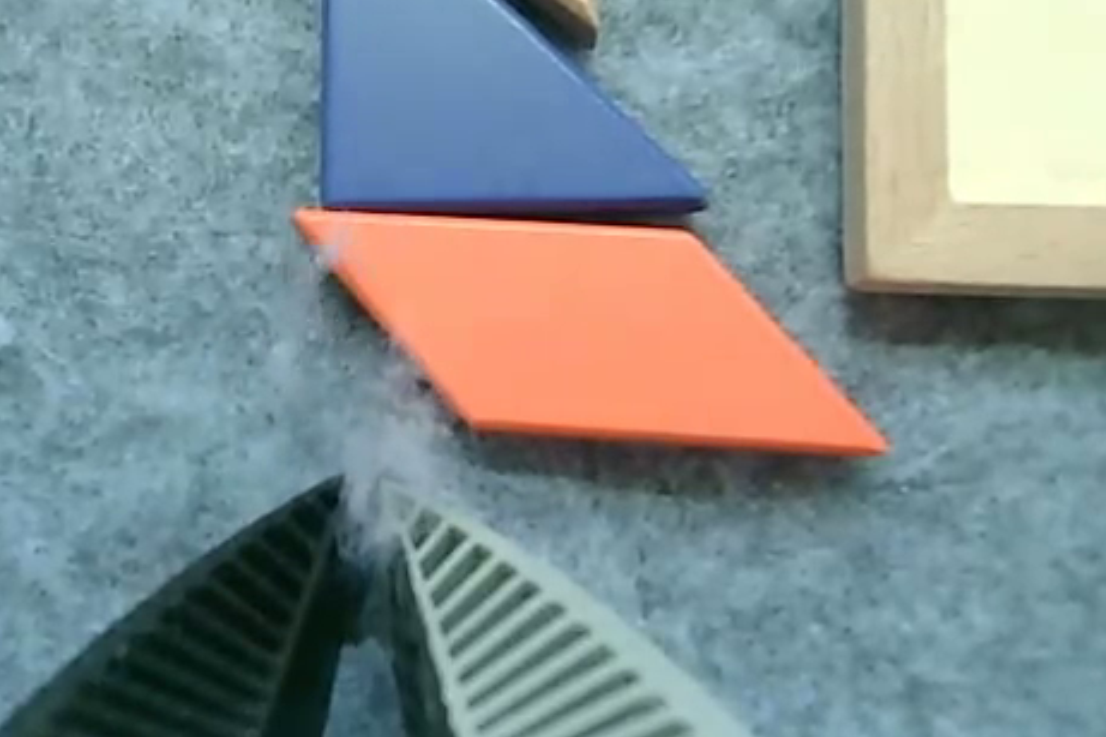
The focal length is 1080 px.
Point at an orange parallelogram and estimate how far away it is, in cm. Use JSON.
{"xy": [593, 334], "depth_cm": 12.5}
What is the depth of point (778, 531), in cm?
13.1
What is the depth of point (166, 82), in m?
0.141
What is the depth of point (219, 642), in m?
0.100
